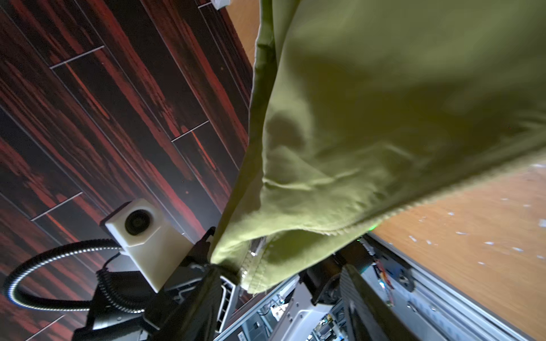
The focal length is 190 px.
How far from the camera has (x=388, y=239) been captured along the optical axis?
33.9 centimetres

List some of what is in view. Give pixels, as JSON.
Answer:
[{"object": "jacket", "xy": [384, 118]}]

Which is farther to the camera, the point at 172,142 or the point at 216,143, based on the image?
the point at 216,143

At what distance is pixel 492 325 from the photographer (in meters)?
0.233

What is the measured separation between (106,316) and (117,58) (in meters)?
0.488

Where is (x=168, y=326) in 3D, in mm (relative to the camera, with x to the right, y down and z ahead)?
(-37, 49, 63)

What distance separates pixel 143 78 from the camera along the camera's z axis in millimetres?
461

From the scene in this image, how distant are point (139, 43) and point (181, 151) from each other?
0.250 meters

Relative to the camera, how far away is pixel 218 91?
53.3cm

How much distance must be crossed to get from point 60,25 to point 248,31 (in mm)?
385

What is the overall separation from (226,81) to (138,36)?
21.1cm

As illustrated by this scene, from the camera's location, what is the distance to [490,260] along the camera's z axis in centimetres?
19.4

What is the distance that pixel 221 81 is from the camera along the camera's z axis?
0.531 metres

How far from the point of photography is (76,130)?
43.2 cm

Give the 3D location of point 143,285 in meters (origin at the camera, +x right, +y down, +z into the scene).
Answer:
(-0.154, 0.124, 0.217)

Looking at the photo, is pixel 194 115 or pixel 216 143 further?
pixel 216 143

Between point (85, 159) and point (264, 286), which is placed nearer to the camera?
point (264, 286)

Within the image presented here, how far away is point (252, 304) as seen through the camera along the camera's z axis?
2.319 ft
